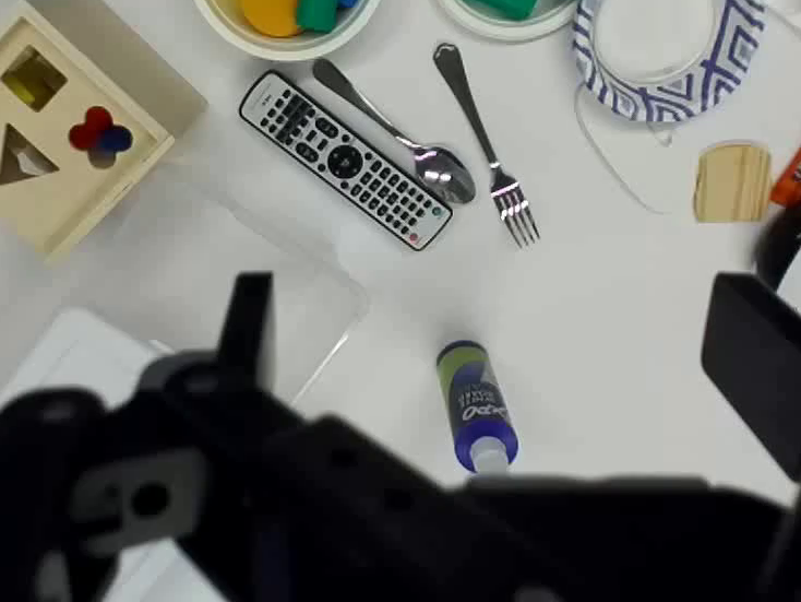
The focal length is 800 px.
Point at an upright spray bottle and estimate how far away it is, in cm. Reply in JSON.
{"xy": [474, 400], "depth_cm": 64.6}
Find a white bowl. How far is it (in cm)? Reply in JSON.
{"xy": [288, 47], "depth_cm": 63.4}
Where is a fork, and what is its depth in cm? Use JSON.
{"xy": [479, 110], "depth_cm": 69.7}
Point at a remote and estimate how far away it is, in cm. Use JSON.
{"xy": [343, 160], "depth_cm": 67.8}
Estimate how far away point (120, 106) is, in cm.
54.6
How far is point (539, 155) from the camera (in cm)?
71.1
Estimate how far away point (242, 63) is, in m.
0.68
